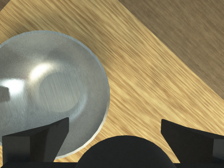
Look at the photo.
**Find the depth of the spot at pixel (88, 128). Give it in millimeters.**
Approx. 178 millimeters

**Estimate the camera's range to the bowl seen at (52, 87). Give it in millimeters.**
Approx. 204 millimeters

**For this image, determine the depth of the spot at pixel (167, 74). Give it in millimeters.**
Approx. 217 millimeters

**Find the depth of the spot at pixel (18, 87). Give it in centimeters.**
Approx. 18.9 centimeters

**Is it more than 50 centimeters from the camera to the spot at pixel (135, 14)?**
Yep

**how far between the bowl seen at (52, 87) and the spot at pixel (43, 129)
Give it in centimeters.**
Approx. 12.4 centimeters

